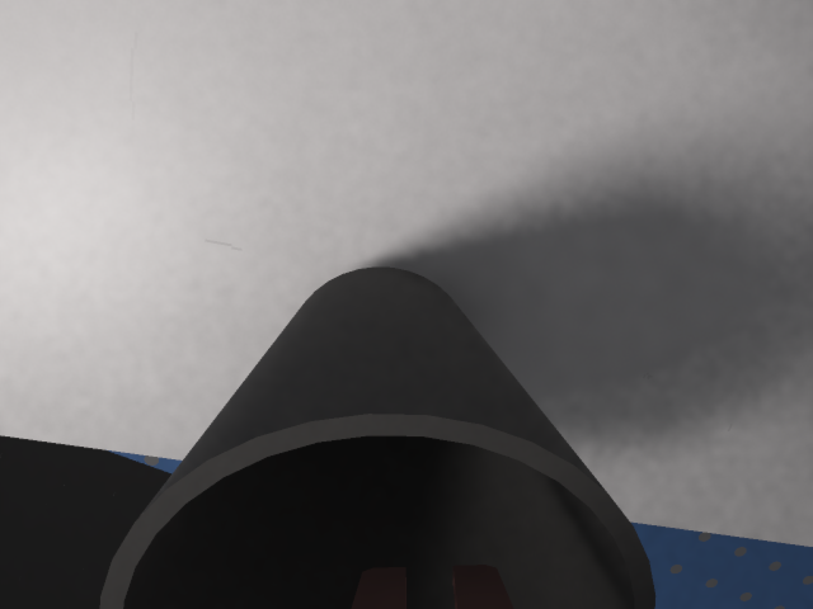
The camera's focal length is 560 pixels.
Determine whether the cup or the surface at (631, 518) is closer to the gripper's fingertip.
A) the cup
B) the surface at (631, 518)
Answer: A)
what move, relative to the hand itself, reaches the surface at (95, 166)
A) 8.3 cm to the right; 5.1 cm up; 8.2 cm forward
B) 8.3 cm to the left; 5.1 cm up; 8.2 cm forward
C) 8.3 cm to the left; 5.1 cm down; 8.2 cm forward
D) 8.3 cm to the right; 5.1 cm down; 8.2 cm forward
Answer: B)
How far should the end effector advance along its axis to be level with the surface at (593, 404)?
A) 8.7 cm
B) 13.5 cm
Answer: A)
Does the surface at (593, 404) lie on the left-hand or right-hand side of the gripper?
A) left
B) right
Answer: B)
